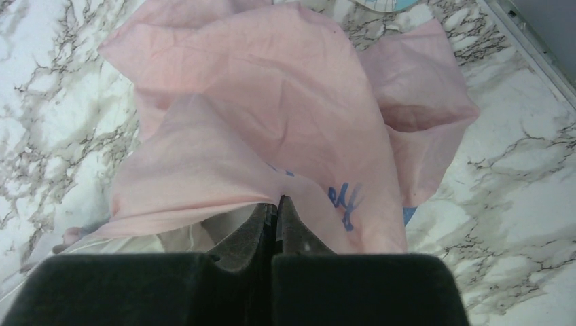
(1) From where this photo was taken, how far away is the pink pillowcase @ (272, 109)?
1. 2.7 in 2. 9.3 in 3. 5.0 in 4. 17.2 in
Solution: 2. 9.3 in
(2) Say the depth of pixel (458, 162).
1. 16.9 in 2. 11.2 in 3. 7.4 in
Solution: 2. 11.2 in
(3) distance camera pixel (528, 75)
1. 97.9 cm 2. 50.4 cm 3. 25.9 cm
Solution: 3. 25.9 cm
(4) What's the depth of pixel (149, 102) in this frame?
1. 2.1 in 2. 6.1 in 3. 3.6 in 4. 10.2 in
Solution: 4. 10.2 in
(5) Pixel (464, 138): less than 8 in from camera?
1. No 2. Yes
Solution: 1. No
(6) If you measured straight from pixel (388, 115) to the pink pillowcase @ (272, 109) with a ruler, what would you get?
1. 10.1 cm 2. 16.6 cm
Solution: 1. 10.1 cm
